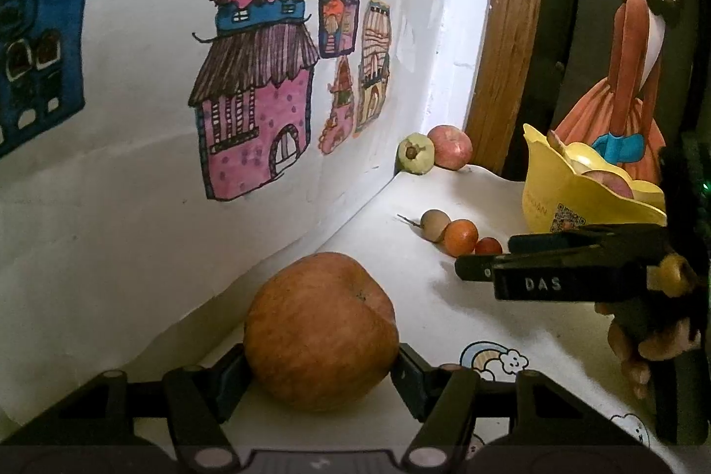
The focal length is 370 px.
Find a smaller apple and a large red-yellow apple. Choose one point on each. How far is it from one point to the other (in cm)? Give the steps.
Smaller apple: pixel (417, 149), depth ≈ 41.6 cm
Large red-yellow apple: pixel (321, 338), depth ≈ 11.7 cm
Offset across the image ≈ 20.0 cm
Depth offset = 41.6 − 11.7 = 29.9 cm
Distance = √(offset across the image² + depth offset²) = √(20.0² + 29.9²) = 36.0 cm
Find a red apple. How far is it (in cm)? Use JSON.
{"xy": [453, 145], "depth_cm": 45.9}
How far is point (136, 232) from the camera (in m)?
0.105
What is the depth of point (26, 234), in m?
0.070
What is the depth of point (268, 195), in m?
0.167
